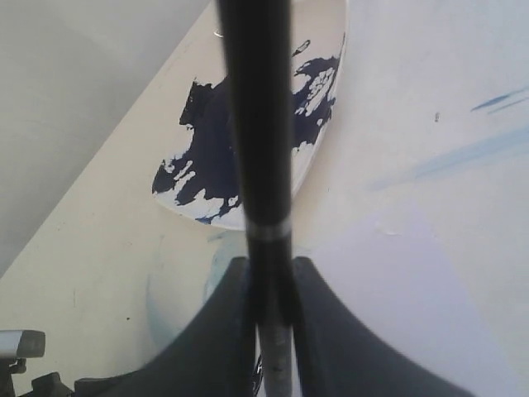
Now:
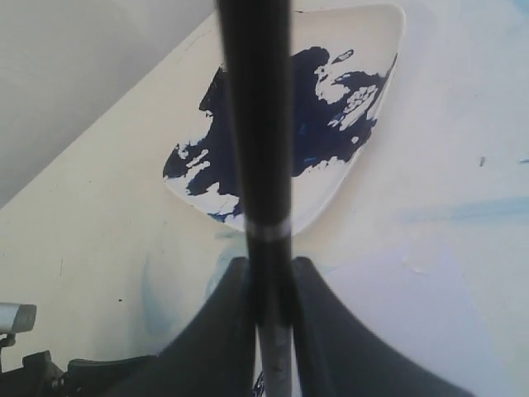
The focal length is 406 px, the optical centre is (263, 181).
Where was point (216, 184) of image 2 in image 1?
[203, 190]
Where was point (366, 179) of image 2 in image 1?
[335, 157]
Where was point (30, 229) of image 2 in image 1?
[43, 269]
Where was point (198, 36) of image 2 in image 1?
[175, 58]
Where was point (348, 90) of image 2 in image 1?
[309, 77]
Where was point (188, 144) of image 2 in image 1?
[174, 158]
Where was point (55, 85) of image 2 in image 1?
[51, 128]
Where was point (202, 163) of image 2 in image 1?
[188, 174]
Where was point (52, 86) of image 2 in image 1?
[48, 130]
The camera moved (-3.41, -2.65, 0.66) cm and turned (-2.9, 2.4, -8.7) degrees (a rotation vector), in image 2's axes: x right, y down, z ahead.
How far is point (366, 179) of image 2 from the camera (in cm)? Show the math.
In image 1: (335, 157)
Lens distortion: small
With the camera's turn undone = (335, 157) rotated by (2.9, -2.4, 8.7) degrees = (322, 146)
Parallax in x = 322 - 366 = -44 px
Pixels from centre = 322 - 263 = 59 px
Depth = (focal length * move right - pixels from centre * move ahead) / parallax = (406 * (-3.41) - 59 * 0.66) / (-44) = (-1384.46 - 38.94) / (-44) = -1423.4 / (-44) = 32.4 cm
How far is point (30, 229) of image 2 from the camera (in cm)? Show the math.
In image 1: (43, 269)
Lens distortion: small
With the camera's turn undone = (43, 269) rotated by (2.9, -2.4, 8.7) degrees = (13, 214)
Parallax in x = 13 - 30 = -17 px
Pixels from centre = 13 - 263 = -250 px
Depth = (focal length * move right - pixels from centre * move ahead) / parallax = (406 * (-3.41) - (-250) * 0.66) / (-17) = (-1384.46 - (-165)) / (-17) = -1219.46 / (-17) = 71.7 cm
